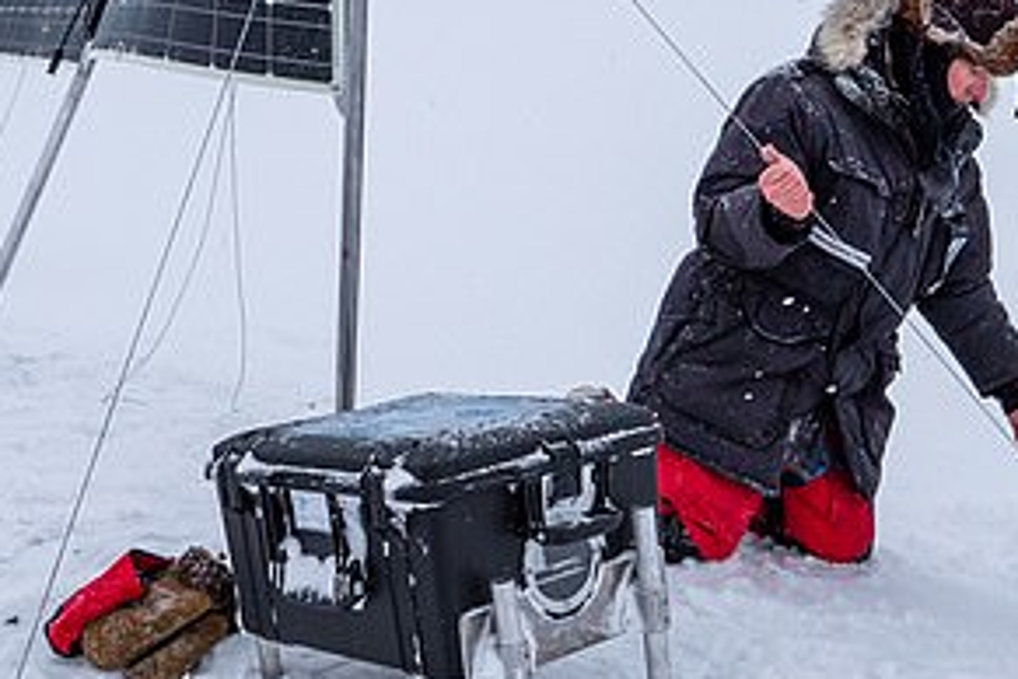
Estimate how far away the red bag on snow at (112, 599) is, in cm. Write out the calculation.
Endpoints: (51, 651), (158, 553)
Physical span ≈ 29.0 cm
Span in the image = sqrt((158 - 51)^2 + (651 - 553)^2) = 145 px
Focal length ≈ 1290 px
Depth = focal length * physical span / span in the image = 1290 * 29.0 / 145 = 258.0 cm
